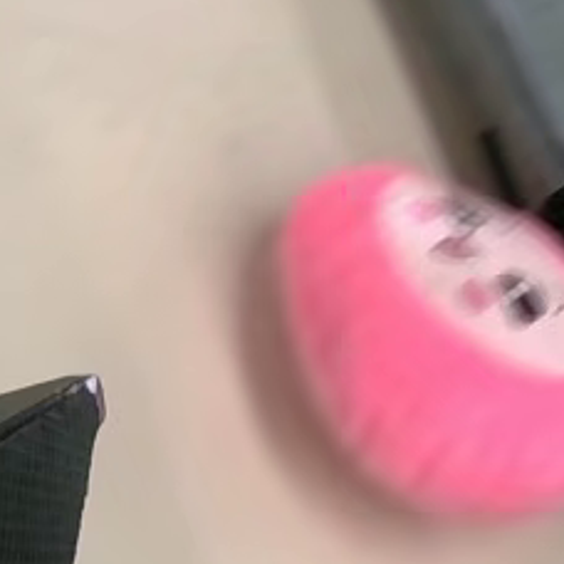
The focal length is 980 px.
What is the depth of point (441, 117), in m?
0.293
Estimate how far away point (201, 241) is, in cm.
24.2
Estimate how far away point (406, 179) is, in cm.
22.8
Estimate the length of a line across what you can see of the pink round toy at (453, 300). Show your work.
Physical size: about 8.5 cm
Edges: (404, 167), (532, 513)
Size in pixels = sqrt((532 - 404)^2 + (513 - 167)^2) = 369 px
